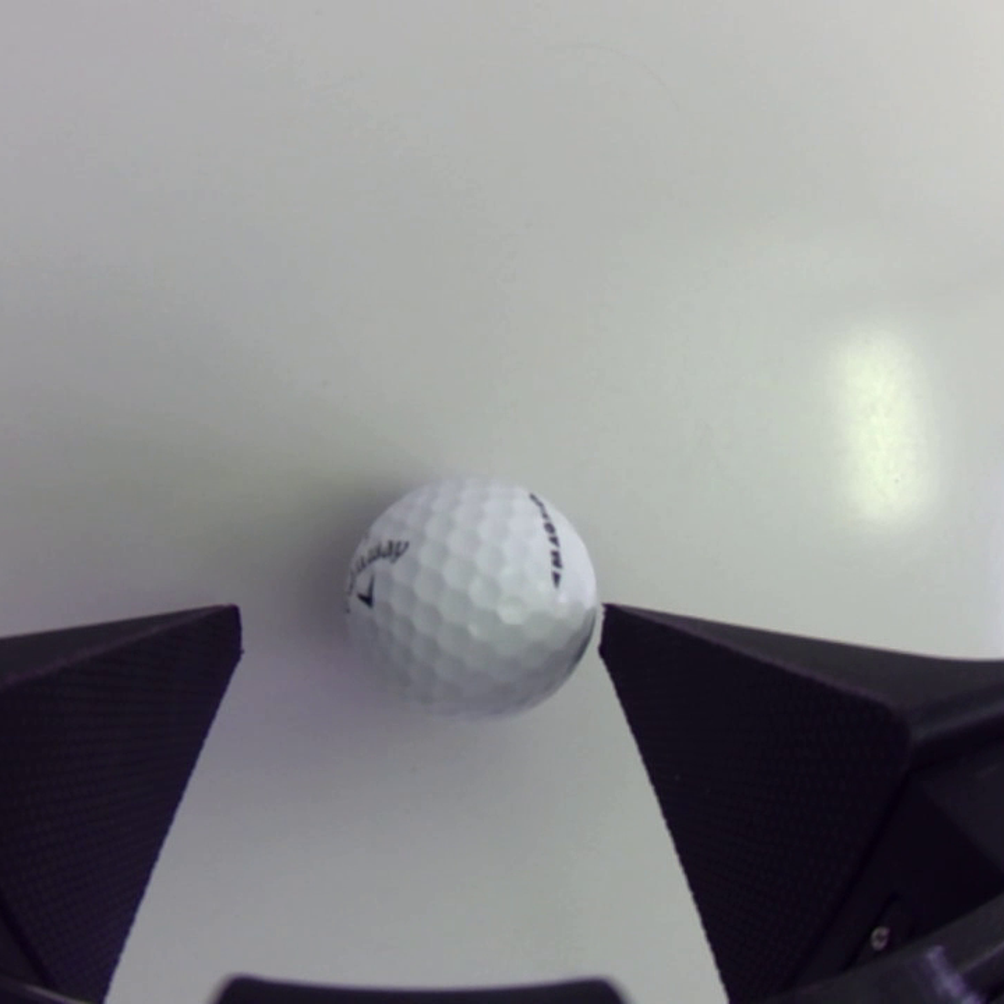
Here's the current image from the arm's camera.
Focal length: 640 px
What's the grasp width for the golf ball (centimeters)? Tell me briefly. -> Somewhere near 4.1 cm.
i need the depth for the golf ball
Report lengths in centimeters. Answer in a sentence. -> I'd estimate 9.5 cm.
